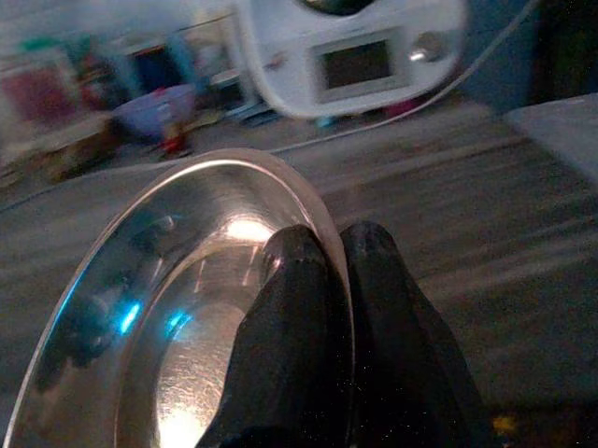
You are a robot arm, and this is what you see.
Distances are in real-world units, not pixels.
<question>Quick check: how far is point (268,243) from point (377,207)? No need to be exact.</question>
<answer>roughly 20 cm</answer>
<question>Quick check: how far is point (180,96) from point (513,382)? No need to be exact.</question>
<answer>roughly 58 cm</answer>
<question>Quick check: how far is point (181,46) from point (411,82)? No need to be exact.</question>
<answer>roughly 43 cm</answer>
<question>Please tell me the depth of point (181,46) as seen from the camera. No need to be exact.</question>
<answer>roughly 64 cm</answer>
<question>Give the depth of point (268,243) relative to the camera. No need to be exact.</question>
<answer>roughly 9 cm</answer>
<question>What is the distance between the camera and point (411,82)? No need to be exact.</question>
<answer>roughly 41 cm</answer>
